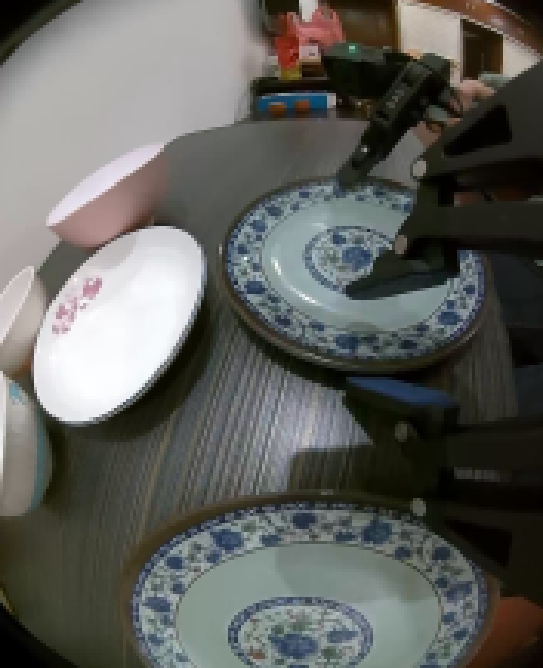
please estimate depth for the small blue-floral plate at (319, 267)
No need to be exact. 176 millimeters
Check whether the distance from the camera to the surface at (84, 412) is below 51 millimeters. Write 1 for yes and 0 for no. 0
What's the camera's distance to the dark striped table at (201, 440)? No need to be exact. 135 millimeters
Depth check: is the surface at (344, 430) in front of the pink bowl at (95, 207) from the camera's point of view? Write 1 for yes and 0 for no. 1
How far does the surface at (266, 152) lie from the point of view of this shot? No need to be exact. 337 millimeters
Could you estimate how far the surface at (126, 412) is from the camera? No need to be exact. 146 millimeters
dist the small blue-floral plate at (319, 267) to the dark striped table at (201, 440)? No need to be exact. 136 millimeters
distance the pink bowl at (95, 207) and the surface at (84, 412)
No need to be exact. 154 millimeters
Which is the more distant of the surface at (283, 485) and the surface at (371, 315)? the surface at (371, 315)
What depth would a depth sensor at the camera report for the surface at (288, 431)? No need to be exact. 132 millimeters
